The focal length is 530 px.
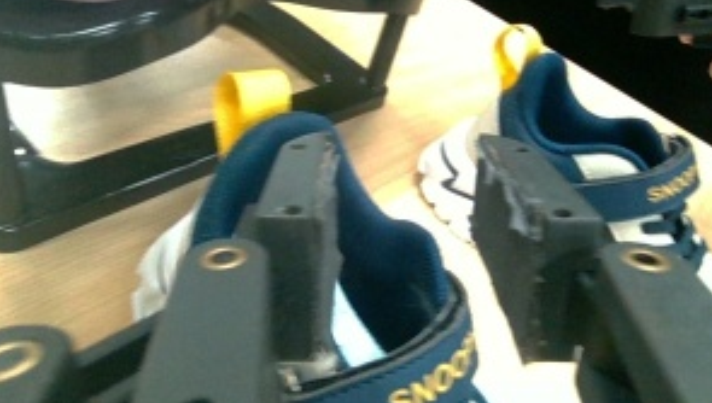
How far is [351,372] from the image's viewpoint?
12.6 cm

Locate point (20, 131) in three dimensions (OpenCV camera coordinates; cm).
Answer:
(-17.4, -3.6, 27.4)

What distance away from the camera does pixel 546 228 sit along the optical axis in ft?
0.267

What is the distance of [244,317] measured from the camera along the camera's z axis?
0.066m

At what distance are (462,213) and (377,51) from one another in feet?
0.442

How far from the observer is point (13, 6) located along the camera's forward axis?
0.167 meters

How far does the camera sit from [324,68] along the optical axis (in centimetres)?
38.5

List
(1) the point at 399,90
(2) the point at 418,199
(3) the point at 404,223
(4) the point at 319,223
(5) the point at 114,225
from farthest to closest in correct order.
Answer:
1. (1) the point at 399,90
2. (2) the point at 418,199
3. (5) the point at 114,225
4. (3) the point at 404,223
5. (4) the point at 319,223

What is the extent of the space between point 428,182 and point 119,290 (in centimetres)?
18.2

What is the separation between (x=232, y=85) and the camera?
0.173 metres

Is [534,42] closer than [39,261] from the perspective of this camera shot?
No

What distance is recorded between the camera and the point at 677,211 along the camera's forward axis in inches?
10.16

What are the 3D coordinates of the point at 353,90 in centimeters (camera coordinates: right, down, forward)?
(-0.1, -8.0, 37.5)

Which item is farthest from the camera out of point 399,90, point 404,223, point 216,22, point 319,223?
point 399,90

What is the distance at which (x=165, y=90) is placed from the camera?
1.096 feet

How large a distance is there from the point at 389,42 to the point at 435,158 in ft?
0.305

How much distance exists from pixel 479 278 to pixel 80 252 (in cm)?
20.0

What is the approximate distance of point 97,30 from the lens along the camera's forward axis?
0.177 m

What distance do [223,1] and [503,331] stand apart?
20.8 centimetres

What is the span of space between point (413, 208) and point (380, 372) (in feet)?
0.654

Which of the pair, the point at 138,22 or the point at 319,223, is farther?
the point at 138,22

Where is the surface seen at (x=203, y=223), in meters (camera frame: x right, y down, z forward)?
(-0.047, 0.007, 0.164)

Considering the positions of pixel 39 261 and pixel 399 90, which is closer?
pixel 39 261
